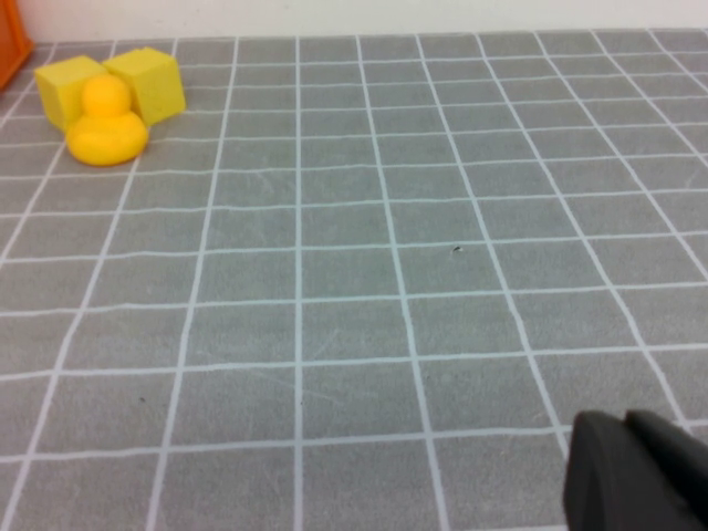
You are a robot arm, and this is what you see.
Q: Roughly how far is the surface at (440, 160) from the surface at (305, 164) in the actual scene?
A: Around 0.085 m.
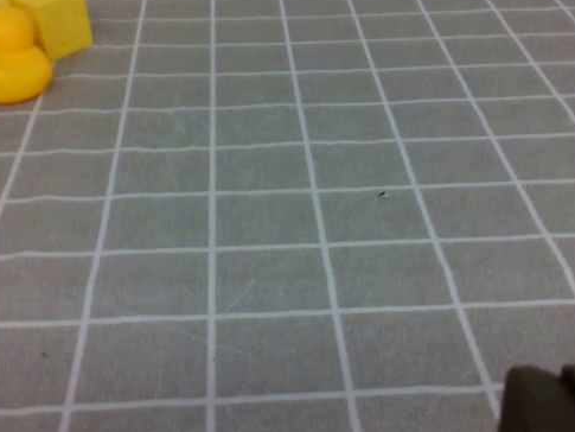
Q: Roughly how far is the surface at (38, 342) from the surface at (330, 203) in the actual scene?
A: Around 0.149 m.
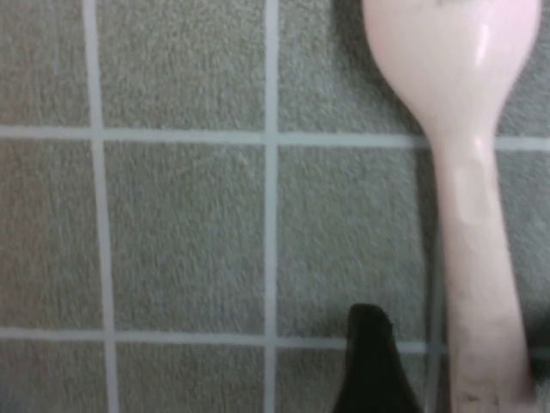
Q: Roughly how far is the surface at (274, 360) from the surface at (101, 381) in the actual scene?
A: Around 0.054 m.
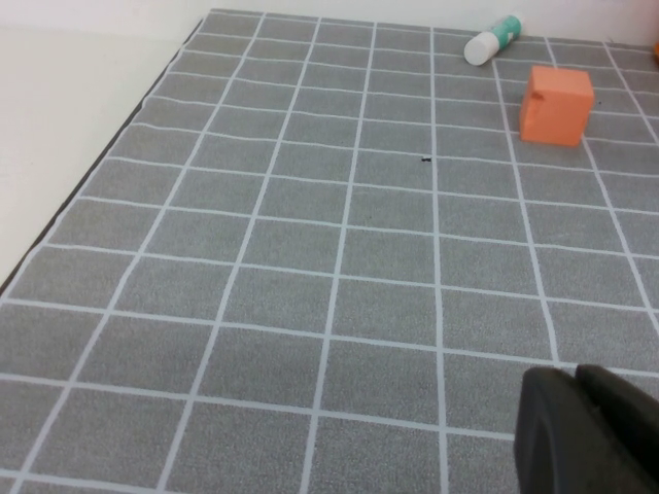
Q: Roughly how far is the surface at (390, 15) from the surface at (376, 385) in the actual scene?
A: Around 0.399 m.
